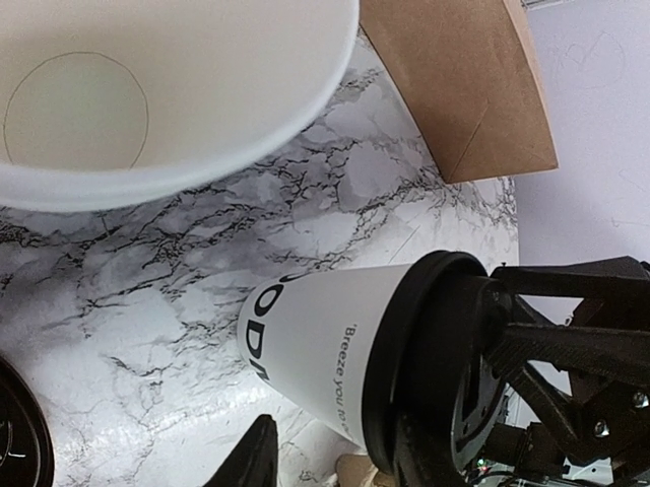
<question>Range to the brown bag at (459, 58) in cm? Return JSON.</question>
<answer>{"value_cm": 23.3}</answer>
<question>How far do the fingertips need to slide left or right to match up with the cup at (136, 101) in cm? Return JSON. Positive means right.</question>
<answer>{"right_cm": -8.4}</answer>
<question>How much lateral travel brings the tool tip in line with the brown bag at (459, 58) in cm? Return JSON. Use signs: + is right.</question>
<answer>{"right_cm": 10.1}</answer>
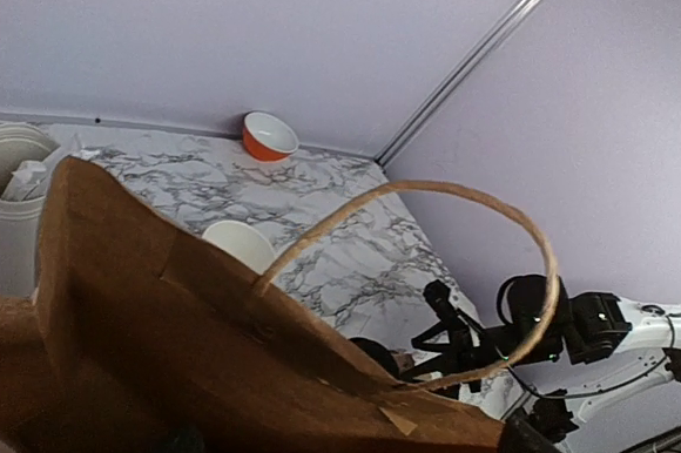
<question>Range to the white canister at (4, 228) in cm? Return JSON.</question>
<answer>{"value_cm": 25.4}</answer>
<question>How far do the fingertips need to slide left or right to match up with the white canister at (4, 228) in cm? Return JSON. Count right as positive.</question>
<answer>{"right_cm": -29.6}</answer>
